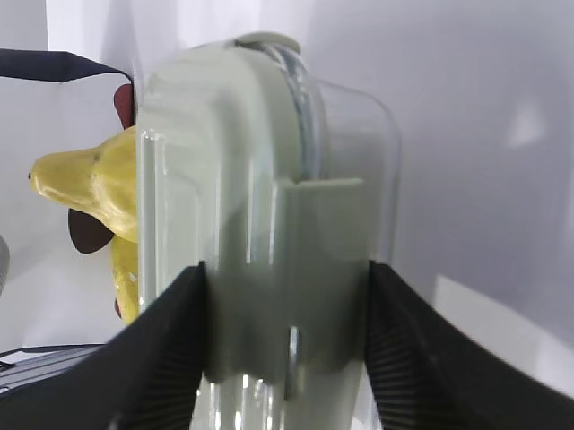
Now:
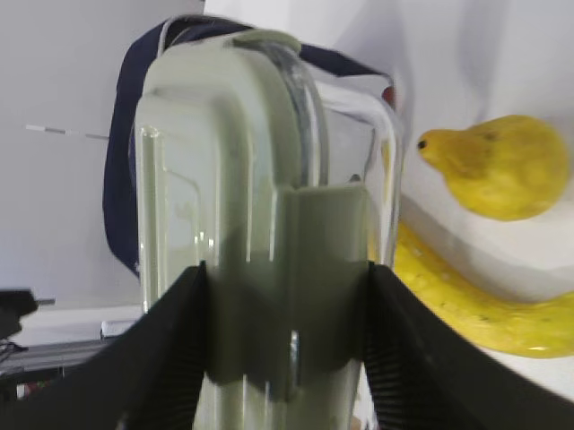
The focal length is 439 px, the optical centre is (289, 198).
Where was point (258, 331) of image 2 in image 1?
moved
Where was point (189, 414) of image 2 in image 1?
on the gripper
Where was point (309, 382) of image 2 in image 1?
moved
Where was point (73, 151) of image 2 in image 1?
out of view
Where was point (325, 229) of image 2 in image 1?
moved
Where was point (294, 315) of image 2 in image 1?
moved
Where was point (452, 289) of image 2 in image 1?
hidden
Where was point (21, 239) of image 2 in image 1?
out of view
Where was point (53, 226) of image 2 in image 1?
out of view
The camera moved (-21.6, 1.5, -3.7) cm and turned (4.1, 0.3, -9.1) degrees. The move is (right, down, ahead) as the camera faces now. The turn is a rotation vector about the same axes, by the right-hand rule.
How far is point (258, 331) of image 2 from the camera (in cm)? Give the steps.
In image 1: it moved, so can't triangulate
Depth by eye ~ 10.0 cm
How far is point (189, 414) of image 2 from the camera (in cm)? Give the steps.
In image 1: it moves with the camera, so can't triangulate
Depth by eye ~ 9.2 cm
